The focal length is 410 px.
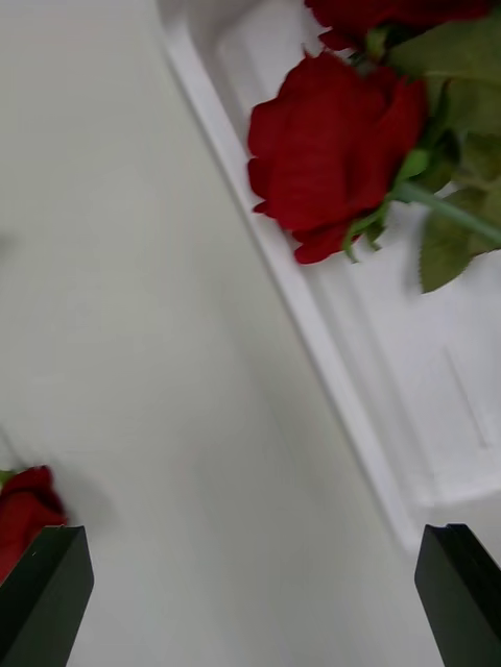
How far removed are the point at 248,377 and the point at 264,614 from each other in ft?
0.744

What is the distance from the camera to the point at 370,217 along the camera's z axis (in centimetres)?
19.5

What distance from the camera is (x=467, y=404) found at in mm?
253

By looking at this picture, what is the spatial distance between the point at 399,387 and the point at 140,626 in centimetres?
35.6

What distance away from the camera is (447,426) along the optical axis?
260 millimetres

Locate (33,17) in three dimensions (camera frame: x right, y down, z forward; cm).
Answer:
(-12.8, -19.3, 24.7)

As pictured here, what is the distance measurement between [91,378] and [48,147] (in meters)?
0.167

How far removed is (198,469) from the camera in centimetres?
32.3

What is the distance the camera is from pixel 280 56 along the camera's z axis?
22.0 cm

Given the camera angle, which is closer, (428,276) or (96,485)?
(428,276)

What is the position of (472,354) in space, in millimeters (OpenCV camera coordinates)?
(135, 12, 243)

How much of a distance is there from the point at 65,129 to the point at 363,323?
0.748 feet

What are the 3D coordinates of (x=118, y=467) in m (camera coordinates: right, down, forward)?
(-0.106, 0.111, 0.342)

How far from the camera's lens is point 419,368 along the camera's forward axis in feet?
0.830

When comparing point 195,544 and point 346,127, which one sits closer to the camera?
point 346,127

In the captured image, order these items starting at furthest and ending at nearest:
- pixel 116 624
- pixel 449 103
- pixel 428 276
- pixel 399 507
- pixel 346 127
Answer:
pixel 116 624
pixel 399 507
pixel 428 276
pixel 449 103
pixel 346 127

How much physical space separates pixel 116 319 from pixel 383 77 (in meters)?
0.221

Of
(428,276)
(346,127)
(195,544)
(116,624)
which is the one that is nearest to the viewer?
(346,127)

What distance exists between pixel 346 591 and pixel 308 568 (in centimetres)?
3.5

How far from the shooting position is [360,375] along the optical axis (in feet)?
0.867

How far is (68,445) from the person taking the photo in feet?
1.143

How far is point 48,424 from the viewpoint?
34.6cm

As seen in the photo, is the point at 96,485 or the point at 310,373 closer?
the point at 310,373
